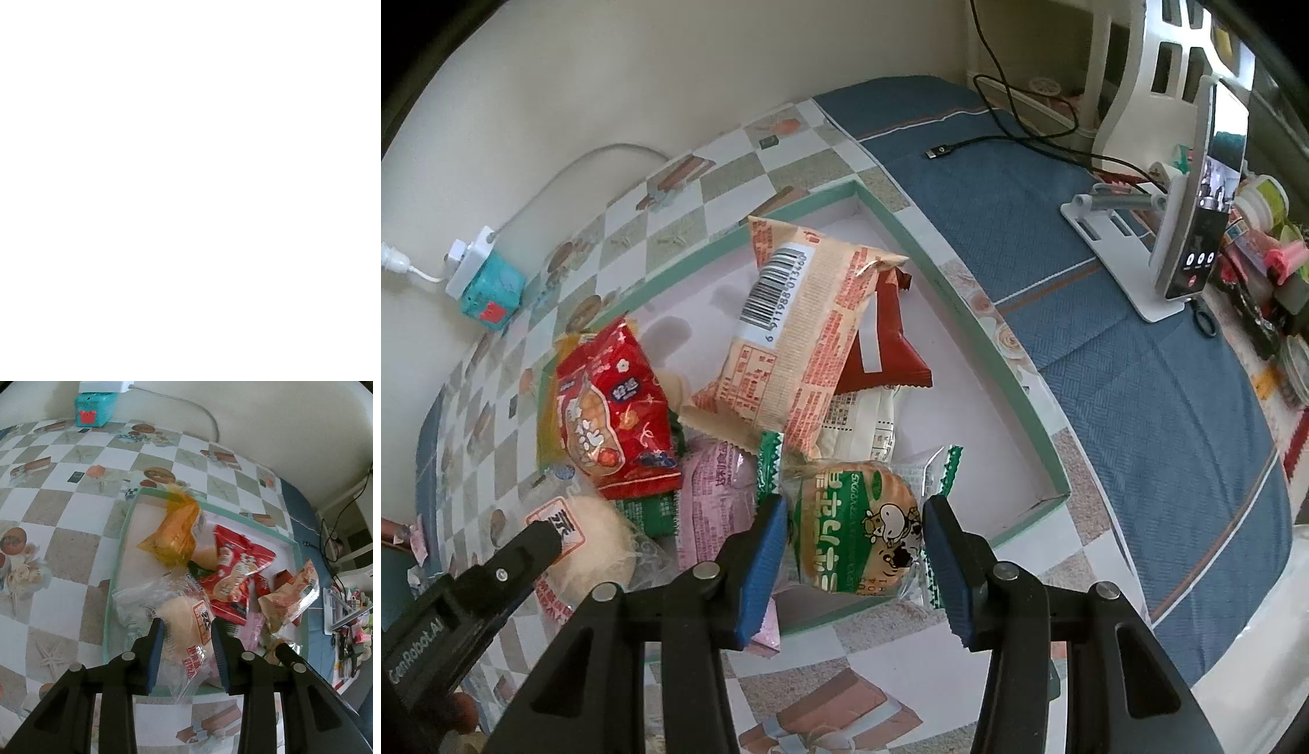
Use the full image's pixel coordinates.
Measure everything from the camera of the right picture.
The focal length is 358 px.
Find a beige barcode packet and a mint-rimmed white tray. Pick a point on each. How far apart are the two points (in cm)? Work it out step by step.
Beige barcode packet: pixel (800, 336), depth ≈ 12.0 cm
Mint-rimmed white tray: pixel (982, 426), depth ≈ 17.1 cm
Difference in the image plane ≈ 9.0 cm
Depth difference = 17.1 − 12.0 = 5.1 cm
Distance = √(difference in the image plane² + depth difference²) = √(9.0² + 5.1²) = 10.3 cm
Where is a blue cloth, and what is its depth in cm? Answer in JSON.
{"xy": [1135, 377], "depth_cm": 16.6}
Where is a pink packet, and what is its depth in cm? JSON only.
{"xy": [711, 497], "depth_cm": 13.8}
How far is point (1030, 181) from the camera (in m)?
0.225
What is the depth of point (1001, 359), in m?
0.155
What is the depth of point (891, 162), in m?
0.252
